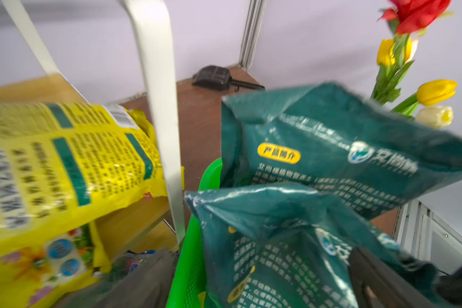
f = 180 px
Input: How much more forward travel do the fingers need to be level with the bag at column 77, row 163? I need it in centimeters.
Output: Approx. 3.7 cm.
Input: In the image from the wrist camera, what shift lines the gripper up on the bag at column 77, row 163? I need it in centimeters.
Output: Roughly 11.2 cm left and 3.1 cm up.
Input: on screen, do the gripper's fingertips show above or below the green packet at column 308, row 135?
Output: In the picture, the gripper's fingertips are below the green packet at column 308, row 135.
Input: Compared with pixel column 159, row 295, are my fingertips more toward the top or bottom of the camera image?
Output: The fingertips are nearer the top of the camera image than pixel column 159, row 295.
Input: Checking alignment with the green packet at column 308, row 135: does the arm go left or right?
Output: Easy: right.
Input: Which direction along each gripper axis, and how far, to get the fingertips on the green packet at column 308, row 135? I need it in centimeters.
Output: The gripper should go 3.1 cm right, 4.5 cm up and 4.5 cm forward.
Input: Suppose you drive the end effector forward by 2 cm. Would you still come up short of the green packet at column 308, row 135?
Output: yes
